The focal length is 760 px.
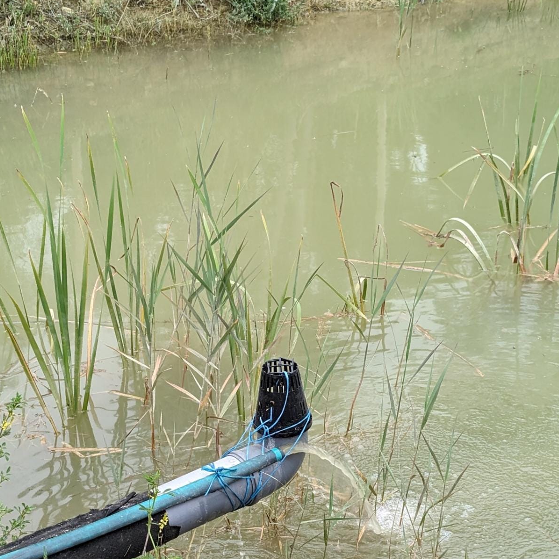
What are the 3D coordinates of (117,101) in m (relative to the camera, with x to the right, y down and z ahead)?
(-1.36, -1.50, 6.45)

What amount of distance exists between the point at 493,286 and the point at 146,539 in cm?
235

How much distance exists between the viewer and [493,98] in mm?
6078

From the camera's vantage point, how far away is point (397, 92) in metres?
6.47

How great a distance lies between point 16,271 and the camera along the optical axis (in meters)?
3.90

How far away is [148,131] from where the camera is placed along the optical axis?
578 cm

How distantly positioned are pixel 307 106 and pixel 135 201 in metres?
2.12

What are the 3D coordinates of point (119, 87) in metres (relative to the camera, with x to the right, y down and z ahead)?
(-1.41, -1.70, 6.79)

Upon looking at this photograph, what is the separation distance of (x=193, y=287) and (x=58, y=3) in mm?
6648

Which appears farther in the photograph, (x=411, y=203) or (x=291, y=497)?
(x=411, y=203)

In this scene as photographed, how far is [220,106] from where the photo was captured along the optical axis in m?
6.20

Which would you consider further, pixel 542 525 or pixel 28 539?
pixel 542 525

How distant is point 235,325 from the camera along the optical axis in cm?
232

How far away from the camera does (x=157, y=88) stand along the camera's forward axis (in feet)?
22.3

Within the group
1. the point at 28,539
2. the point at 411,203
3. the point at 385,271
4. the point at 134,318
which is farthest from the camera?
the point at 411,203

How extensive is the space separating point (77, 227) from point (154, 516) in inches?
116

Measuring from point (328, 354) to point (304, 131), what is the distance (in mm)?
2955

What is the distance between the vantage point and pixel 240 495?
1.82 meters

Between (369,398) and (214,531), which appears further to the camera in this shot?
(369,398)

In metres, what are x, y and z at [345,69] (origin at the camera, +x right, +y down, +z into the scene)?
(0.62, -1.99, 7.23)

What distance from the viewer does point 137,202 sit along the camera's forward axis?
4616mm

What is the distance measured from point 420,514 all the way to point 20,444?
4.50 feet

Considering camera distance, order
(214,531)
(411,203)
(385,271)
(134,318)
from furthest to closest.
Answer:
(411,203) → (385,271) → (134,318) → (214,531)
